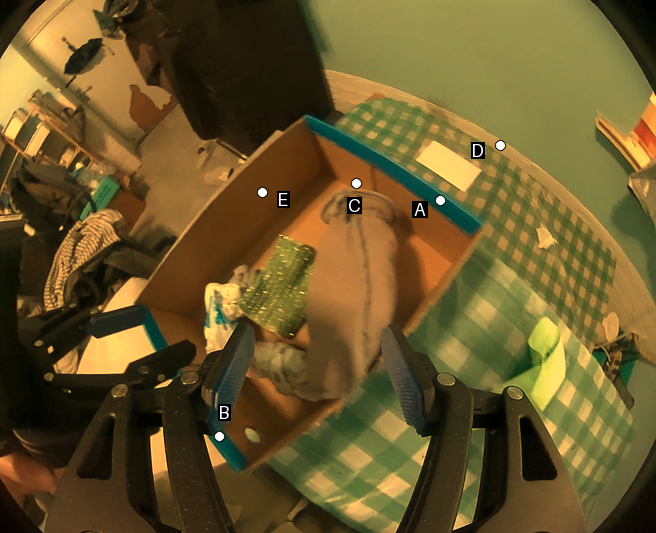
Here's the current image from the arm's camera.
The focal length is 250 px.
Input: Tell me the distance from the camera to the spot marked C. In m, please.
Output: 0.312m
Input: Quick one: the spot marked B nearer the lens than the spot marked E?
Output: Yes
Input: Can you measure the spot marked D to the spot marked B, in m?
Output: 0.985m
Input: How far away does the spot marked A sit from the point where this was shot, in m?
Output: 0.198m
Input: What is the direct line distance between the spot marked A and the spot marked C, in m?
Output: 0.136m
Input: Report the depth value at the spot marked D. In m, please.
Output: 0.602m
